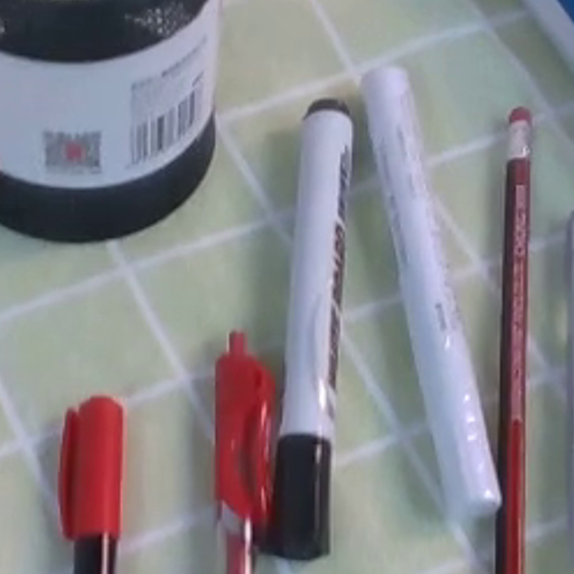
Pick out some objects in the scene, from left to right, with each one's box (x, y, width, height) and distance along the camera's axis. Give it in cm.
white and black marker: [271, 100, 83, 460]; 36.5 cm
white pen: [361, 67, 141, 456]; 38.4 cm

